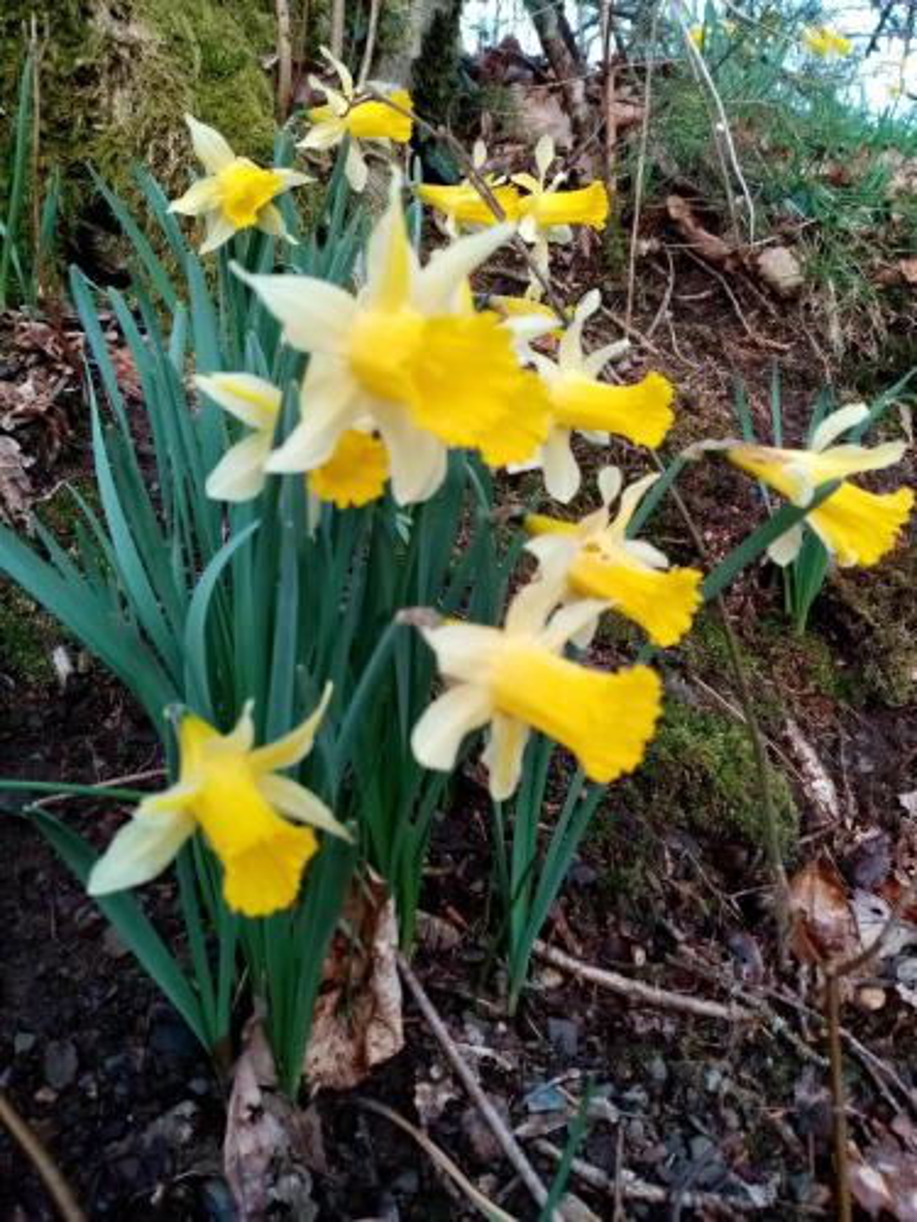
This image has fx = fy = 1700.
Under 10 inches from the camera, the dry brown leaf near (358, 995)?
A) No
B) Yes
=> A
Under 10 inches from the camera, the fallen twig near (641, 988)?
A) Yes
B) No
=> B
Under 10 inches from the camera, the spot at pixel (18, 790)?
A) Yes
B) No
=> B
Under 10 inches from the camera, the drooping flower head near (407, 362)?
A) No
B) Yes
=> A
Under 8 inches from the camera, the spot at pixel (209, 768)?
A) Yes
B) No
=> B
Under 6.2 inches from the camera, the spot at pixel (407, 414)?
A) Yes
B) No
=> B
